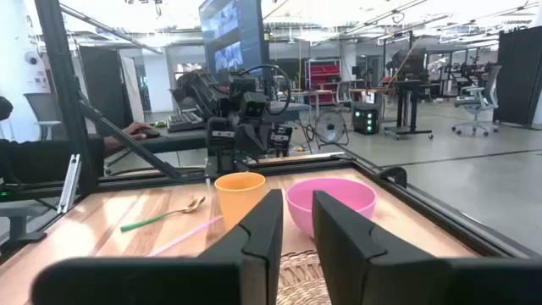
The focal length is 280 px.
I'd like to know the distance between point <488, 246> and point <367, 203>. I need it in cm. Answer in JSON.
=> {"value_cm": 17.2}
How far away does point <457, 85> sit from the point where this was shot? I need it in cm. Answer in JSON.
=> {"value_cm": 539.3}
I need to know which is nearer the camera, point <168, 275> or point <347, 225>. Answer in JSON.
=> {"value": "point <168, 275>"}
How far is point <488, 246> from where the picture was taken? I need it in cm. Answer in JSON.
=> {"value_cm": 39.2}
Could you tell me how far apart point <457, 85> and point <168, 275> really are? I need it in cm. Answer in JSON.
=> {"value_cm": 664.9}
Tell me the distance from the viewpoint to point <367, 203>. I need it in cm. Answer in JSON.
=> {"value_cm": 45.8}
